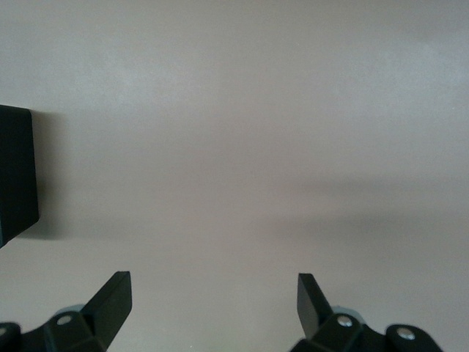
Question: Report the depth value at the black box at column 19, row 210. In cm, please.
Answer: around 50 centimeters

